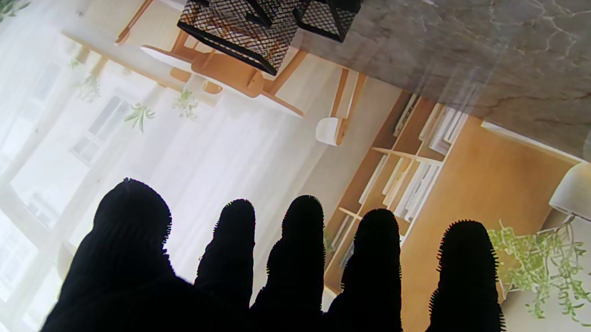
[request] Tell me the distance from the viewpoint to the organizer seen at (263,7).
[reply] 0.287 metres
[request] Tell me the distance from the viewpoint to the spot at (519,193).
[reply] 0.464 metres
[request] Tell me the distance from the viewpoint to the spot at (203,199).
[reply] 0.551 metres
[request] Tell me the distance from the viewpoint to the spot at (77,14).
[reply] 0.744 metres
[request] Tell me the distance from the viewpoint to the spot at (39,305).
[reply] 0.568 metres
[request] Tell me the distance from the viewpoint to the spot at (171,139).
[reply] 0.594 metres
